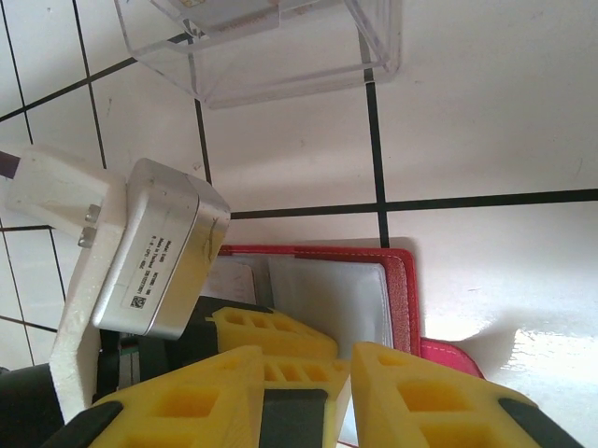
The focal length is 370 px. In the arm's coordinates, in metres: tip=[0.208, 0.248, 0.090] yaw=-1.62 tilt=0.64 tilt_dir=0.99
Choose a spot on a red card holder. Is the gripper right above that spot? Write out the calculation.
Red card holder: at (397, 261)
Going straight down, the gripper lands at: (403, 283)
Gap right in the image ≈ -0.002 m
Gap up in the image ≈ 0.010 m
Image right, in the arm's axes = (cos(yaw), sin(yaw)) = (cos(-1.62), sin(-1.62)) = (-0.049, -0.999)
Image up, in the arm's axes = (-sin(yaw), cos(yaw)) = (0.999, -0.049)
Move = gap right · image right + gap up · image up = -0.002 · (-0.049, -0.999) + 0.010 · (0.999, -0.049) = (0.010, 0.002) m
Target = tip + move = (0.208, 0.248) + (0.010, 0.002) = (0.218, 0.250) m
Distance to move = √(0.010² + 0.002²) = 0.010 m
Lined up (within 0.02 m)? 0.010 < 0.02, so yes
